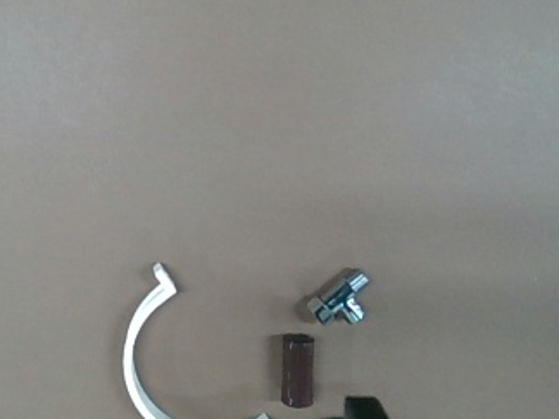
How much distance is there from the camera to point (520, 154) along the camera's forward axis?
65.0 centimetres

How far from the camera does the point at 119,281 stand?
0.602 meters

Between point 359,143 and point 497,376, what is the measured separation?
0.852 feet

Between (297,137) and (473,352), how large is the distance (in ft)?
0.868

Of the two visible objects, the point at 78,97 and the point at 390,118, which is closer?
the point at 78,97

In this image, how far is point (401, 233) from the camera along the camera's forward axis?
2.101 ft

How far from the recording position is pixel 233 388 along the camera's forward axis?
2.071 ft

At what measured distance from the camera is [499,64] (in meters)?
0.637

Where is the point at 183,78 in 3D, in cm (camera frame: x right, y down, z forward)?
(-8.6, -11.8, 59.0)

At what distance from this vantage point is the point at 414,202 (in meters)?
0.639

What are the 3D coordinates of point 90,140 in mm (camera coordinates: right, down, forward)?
(-169, -62, 583)

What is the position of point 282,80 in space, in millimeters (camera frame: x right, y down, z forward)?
(1, -117, 605)

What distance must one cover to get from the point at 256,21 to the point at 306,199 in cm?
16.7

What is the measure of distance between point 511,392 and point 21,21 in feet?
1.875

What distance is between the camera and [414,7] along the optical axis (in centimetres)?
61.7

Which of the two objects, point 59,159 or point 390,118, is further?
point 390,118

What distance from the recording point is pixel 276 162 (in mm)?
614

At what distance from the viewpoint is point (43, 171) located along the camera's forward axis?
22.82 inches

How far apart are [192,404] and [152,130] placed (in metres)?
0.258

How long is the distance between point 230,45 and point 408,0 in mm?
166

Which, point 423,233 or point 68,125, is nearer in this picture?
point 68,125
